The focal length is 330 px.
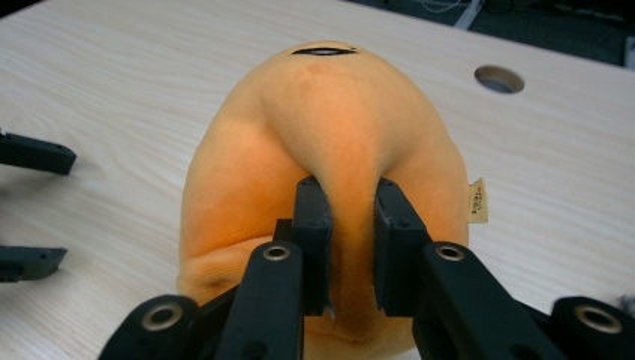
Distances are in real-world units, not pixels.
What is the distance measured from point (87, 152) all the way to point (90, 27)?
0.700 feet

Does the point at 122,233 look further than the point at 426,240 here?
Yes

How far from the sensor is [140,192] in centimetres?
23.8

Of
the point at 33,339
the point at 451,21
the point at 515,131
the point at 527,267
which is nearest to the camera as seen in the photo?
the point at 33,339

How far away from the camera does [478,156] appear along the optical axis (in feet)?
0.878

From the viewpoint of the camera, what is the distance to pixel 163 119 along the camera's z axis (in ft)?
0.941

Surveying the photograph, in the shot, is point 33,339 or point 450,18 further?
point 450,18

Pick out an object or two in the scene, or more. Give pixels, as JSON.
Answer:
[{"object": "orange plush toy", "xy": [330, 141]}]

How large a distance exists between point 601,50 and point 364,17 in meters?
1.828

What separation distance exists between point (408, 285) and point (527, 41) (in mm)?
1992

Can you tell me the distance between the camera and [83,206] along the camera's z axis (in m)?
0.230

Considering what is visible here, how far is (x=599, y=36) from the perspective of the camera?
5.444 feet

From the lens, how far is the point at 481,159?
0.265m

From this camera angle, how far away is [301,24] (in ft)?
1.297

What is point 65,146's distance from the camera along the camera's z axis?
265mm

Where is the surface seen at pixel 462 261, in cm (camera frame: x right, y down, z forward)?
(3.0, 1.7, 6.6)

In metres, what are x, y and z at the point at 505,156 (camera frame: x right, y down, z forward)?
(0.156, -0.019, 0.269)

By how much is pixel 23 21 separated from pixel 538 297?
1.902 feet
